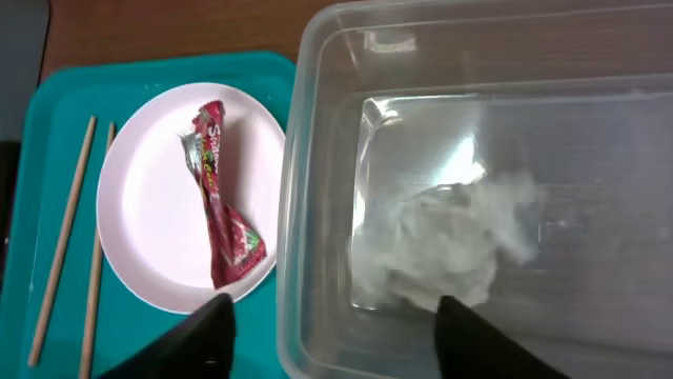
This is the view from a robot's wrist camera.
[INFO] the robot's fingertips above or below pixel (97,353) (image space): Above.
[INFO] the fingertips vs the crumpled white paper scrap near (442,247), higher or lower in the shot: Lower.
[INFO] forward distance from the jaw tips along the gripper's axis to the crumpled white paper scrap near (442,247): 13.0 cm.
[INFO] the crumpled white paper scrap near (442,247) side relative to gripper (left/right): Right.
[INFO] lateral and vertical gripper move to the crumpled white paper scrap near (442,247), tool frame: Right 7.6 cm, then down 6.7 cm.
